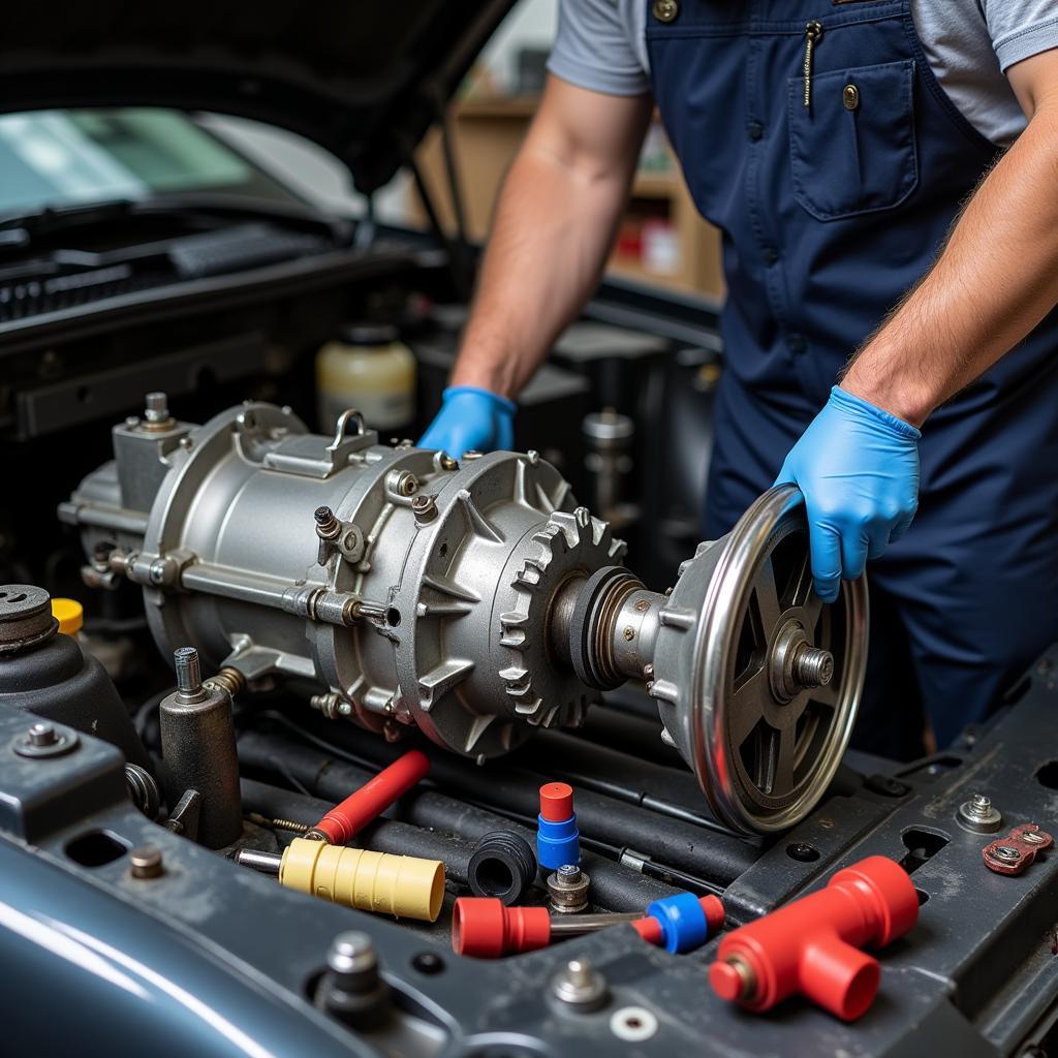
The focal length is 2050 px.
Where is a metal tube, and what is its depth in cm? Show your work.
Position in the image: (201, 751)
Edges: (182, 648), (220, 846)
Size in the image = √((220 - 182)² + (846 - 648)²) = 202 px
True size ≈ 15.1 cm
Distance = focal length · true size / size in the image = 2050 · 15.1 / 202 = 153.2 cm
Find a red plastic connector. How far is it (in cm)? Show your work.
Position in the image: (819, 942)
Edges: (719, 996), (914, 890)
Size in the image = √((914 - 719)² + (996 - 890)²) = 222 px
True size ≈ 13.9 cm
Distance = focal length · true size / size in the image = 2050 · 13.9 / 222 = 128.4 cm
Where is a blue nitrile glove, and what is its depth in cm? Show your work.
Position in the image: (853, 486)
Edges: (833, 600), (863, 399)
Size in the image = √((863 - 833)² + (600 - 399)²) = 203 px
True size ≈ 15.4 cm
Distance = focal length · true size / size in the image = 2050 · 15.4 / 203 = 155.5 cm
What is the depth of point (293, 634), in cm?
161.1
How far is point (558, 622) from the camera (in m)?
1.54
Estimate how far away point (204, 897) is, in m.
1.31
